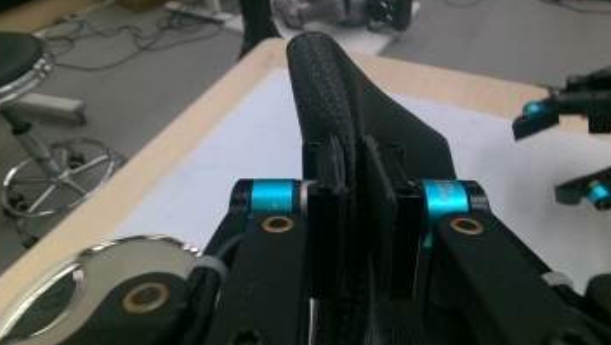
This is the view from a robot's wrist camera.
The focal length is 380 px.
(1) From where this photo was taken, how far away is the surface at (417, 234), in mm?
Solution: Close to 80 mm.
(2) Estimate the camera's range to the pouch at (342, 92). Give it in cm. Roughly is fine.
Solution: That's 11 cm.
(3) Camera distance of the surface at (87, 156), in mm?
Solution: 1298 mm, roughly.
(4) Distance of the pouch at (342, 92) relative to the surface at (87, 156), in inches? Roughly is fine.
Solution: The distance is about 55 in.
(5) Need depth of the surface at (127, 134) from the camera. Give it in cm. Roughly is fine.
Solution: Close to 144 cm.
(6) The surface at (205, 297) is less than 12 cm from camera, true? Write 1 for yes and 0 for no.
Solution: 1
